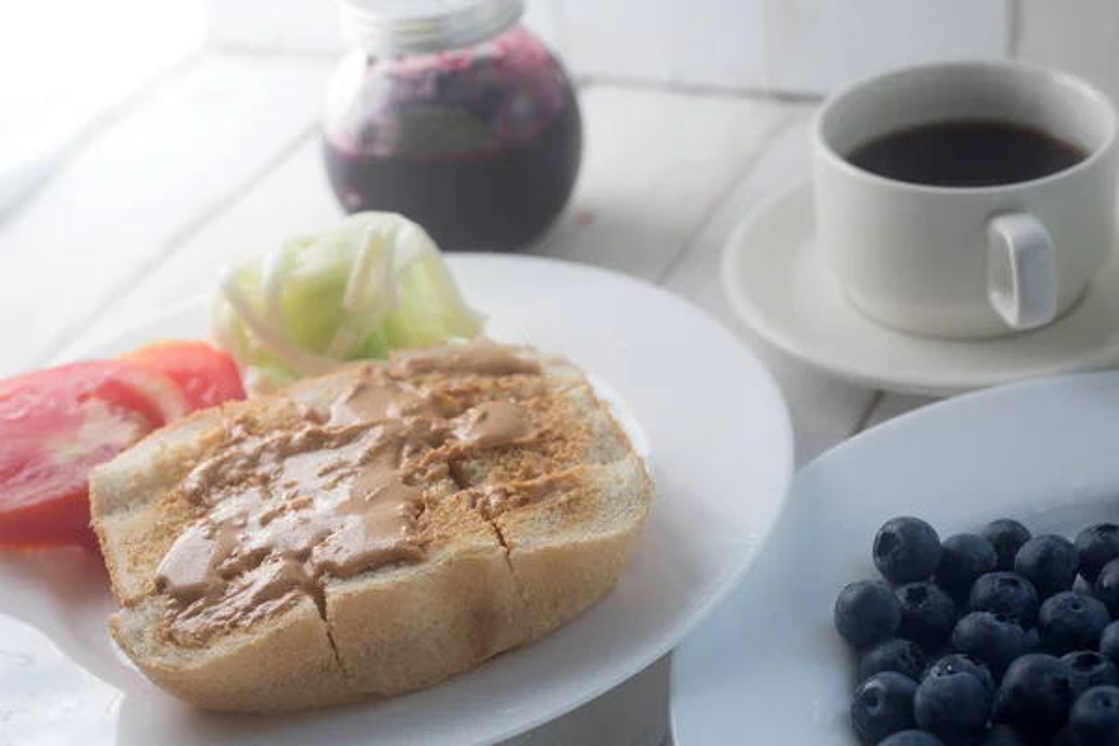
width of the blueberry at pixel column 1036, row 694? Reply in plain English.
Answer: About 1.5 centimetres across.
Give an estimate of the overall length of the slice of bread at pixel column 386, row 612. Reply in plain English.
Answer: That's around 11.5 centimetres.
Given the peanut butter spread at pixel column 345, row 485 and the shredded lettuce, return the one closer to the camera. Reply in plain English.
Answer: The peanut butter spread is nearer the lens.
Can you estimate how long the peanut butter spread at pixel column 345, row 485 is? Reply in plain English.
Answer: Somewhere around 9.4 centimetres.
